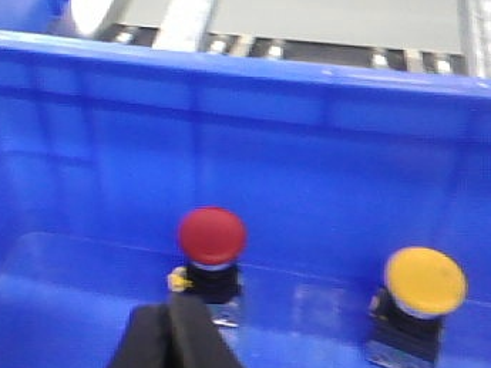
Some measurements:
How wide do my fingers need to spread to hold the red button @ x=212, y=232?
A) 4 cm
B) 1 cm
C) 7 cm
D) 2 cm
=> A
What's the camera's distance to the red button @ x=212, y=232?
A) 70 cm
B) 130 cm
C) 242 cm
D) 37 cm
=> D
